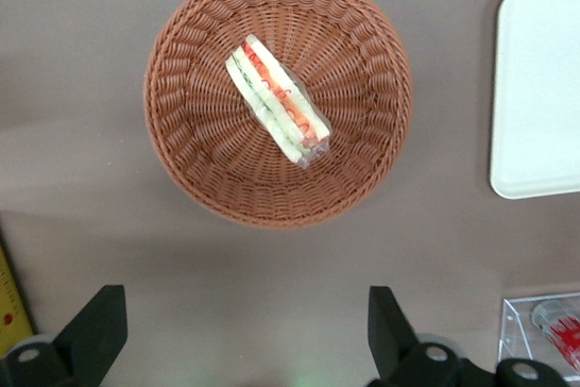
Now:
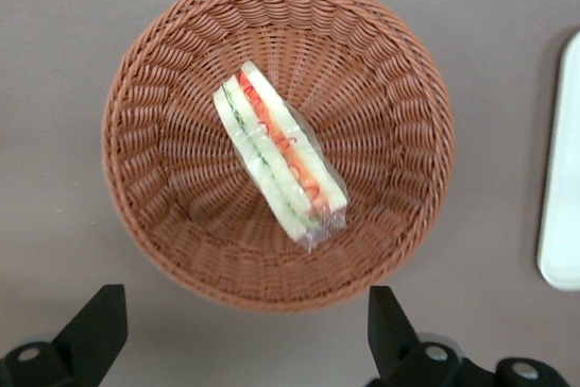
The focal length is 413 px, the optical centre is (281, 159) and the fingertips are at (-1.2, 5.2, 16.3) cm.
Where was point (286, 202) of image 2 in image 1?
[286, 136]
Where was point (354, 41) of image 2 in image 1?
[331, 13]
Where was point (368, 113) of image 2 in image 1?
[346, 68]
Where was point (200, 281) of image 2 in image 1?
[225, 207]
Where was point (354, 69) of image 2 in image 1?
[333, 34]
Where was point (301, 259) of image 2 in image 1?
[302, 188]
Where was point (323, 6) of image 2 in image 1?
out of view
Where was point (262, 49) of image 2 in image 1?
[261, 24]
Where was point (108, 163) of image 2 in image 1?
[150, 120]
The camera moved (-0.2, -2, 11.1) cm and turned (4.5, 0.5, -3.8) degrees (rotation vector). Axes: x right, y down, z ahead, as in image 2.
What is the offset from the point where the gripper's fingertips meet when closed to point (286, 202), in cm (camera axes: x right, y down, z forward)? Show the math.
In image 1: (286, 136)
Lens distortion: small
Corrected for the turn = (286, 136) rotated by (-4.5, -0.5, 3.8) degrees = (283, 169)
Disparity in y = 169 - 202 = -33 px
Pixels from centre = 169 - 159 = 10 px
Depth = (focal length * move down - pixels from centre * move ahead) / disparity = (413 * (-2) - 10 * 11.1) / (-33) = (-826 - 111) / (-33) = -937 / (-33) = 28.4 cm
Right of the camera = (x - centre x) * depth / focal length = (286 - 281) * 28.4 / 413 = 0.3 cm
Down from the camera = (y - centre y) * depth / focal length = (202 - 159) * 28.4 / 413 = 3.0 cm
From the fingertips = (right, down, depth) - fingertips = (0.3, 3.0, 28.4) - (-1.2, 5.2, 16.3) = (1.5, -2.2, 12.1) cm
Is that point where the fingertips would close? no
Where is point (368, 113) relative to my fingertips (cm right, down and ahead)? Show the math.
In image 1: (346, 68)
Lens distortion: small
Corrected for the turn = (346, 68) rotated by (-4.5, -0.5, 3.8) degrees = (346, 106)
Disparity in x = 346 - 368 = -22 px
Pixels from centre = 346 - 281 = 65 px
Depth = (focal length * move right - pixels from centre * move ahead) / disparity = (413 * (-0.2) - 65 * 11.1) / (-22) = (-82.6 - 721.5) / (-22) = -804.1 / (-22) = 36.6 cm
Right of the camera = (x - centre x) * depth / focal length = (368 - 281) * 36.6 / 413 = 7.7 cm
Down from the camera = (y - centre y) * depth / focal length = (113 - 159) * 36.6 / 413 = -4.1 cm
From the fingertips = (right, down, depth) - fingertips = (7.7, -4.1, 36.6) - (-1.2, 5.2, 16.3) = (8.9, -9.3, 20.3) cm
Is that point where the fingertips would close? no
